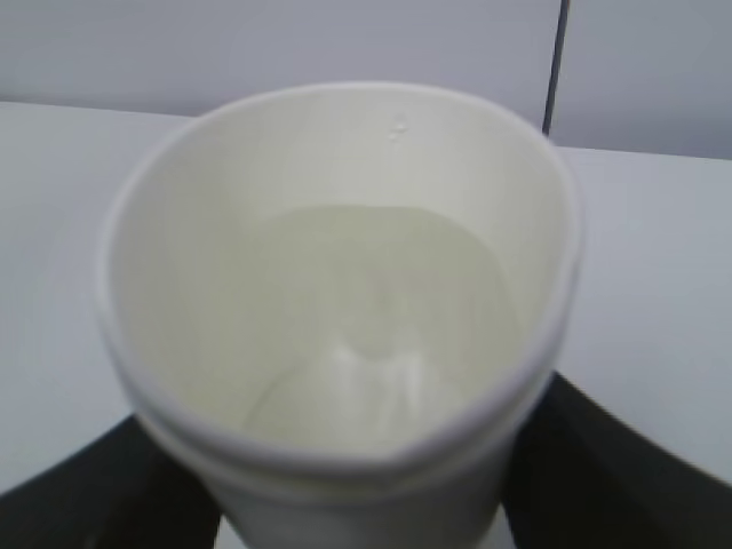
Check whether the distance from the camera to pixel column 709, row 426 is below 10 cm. no
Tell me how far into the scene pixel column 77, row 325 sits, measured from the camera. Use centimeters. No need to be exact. 22 cm, roughly.
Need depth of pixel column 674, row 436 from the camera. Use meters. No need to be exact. Around 0.17 m.
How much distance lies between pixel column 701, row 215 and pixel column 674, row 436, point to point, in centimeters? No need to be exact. Close to 12 cm.
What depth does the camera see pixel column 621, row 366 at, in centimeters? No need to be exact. I'd say 19 cm.
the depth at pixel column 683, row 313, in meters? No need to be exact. Roughly 0.20 m.
